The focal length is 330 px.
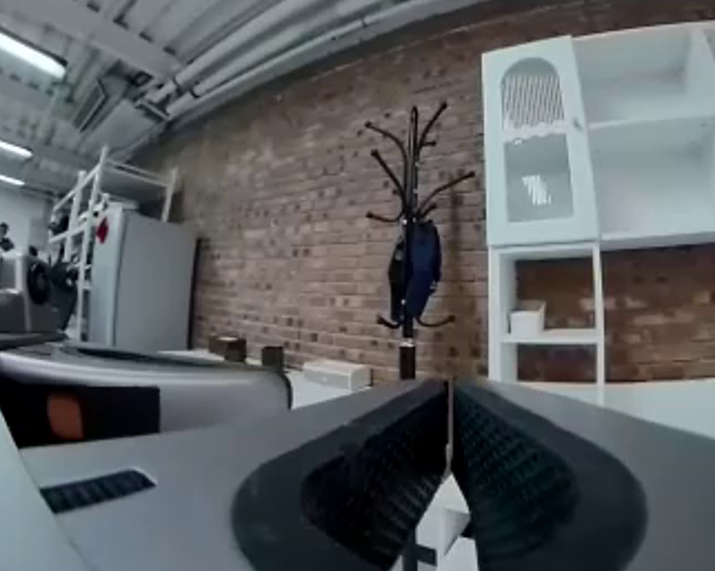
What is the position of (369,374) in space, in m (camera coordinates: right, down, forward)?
(0.046, 0.394, 1.525)

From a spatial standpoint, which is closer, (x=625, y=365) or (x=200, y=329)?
(x=625, y=365)

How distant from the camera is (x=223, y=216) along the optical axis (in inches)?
92.49

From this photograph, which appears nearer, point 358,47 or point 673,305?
point 673,305

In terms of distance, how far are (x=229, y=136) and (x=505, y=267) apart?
2.318 m

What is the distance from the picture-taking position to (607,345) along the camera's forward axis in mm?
936

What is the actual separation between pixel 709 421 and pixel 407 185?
3.773 feet

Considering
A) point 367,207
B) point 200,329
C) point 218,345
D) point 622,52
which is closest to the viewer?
point 622,52

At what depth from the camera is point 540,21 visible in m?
1.037

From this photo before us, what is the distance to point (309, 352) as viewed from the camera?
1762mm

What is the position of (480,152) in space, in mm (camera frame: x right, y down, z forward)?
(491, -539, 1227)

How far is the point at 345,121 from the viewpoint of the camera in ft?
5.567

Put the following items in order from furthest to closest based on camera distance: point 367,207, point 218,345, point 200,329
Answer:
point 200,329 → point 218,345 → point 367,207

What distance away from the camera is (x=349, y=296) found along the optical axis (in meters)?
1.615

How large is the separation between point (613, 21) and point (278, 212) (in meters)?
1.988

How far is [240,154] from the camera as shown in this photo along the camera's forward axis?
2293 millimetres

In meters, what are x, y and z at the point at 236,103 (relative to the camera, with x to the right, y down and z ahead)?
(-1.021, -1.371, 2.433)

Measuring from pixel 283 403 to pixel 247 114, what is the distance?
264.1cm

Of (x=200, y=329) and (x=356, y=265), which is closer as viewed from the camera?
(x=356, y=265)

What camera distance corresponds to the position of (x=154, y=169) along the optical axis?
337.0 centimetres

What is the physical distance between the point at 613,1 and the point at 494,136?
1003mm

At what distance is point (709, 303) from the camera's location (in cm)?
72.1

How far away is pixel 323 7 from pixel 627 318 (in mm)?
2071
